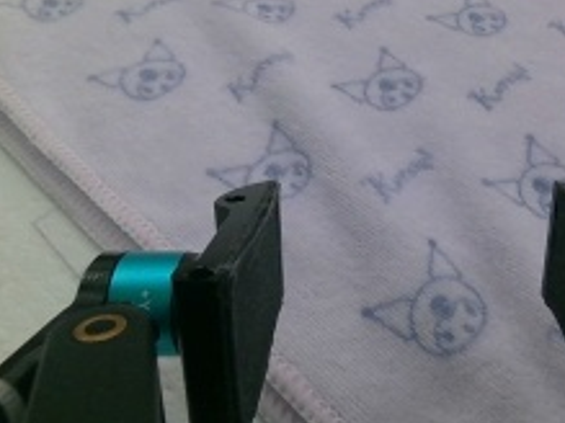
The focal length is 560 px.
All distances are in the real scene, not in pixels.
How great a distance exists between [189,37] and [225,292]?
0.16 metres

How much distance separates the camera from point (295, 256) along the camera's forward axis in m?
0.15

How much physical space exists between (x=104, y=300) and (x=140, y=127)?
0.12 metres

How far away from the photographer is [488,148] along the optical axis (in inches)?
6.81

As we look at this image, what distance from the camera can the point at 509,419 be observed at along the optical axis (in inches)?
4.90

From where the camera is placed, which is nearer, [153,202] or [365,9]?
[153,202]

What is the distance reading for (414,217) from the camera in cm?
16.0

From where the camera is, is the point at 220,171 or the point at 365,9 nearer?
the point at 220,171

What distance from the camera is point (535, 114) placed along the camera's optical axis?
0.592 ft

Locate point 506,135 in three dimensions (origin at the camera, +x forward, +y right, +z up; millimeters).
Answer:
(176, 74, 25)

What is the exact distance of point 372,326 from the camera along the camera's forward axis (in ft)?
0.46

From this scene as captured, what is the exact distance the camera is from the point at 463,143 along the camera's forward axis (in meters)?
0.17

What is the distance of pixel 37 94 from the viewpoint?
0.20 metres

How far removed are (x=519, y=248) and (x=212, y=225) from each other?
0.286 feet

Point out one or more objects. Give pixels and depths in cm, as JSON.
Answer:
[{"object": "towel", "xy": [486, 55], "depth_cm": 20.0}]

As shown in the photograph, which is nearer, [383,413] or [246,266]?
[246,266]

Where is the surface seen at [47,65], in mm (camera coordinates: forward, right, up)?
(209, -81, 52)
